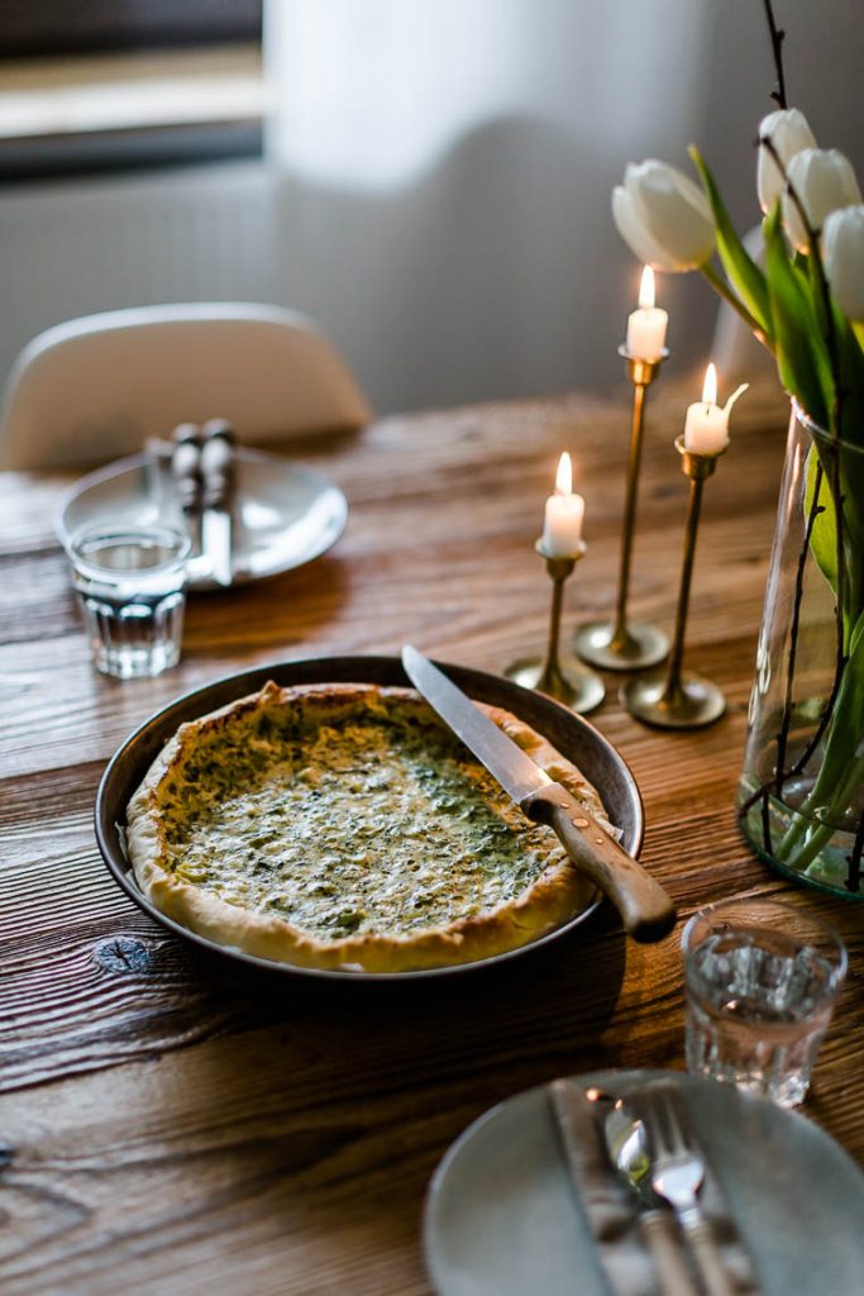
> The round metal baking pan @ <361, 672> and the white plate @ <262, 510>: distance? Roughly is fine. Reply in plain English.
approx 29 centimeters
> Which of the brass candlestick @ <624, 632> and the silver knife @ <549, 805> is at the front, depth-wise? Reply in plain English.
the silver knife
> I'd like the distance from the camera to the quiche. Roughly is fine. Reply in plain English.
It's 112 centimeters away.
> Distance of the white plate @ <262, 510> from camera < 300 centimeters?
yes
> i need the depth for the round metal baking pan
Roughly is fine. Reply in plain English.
I'd say 126 centimeters.
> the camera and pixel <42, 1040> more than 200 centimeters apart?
no
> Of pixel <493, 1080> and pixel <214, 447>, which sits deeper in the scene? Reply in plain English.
The farther one is pixel <214, 447>.
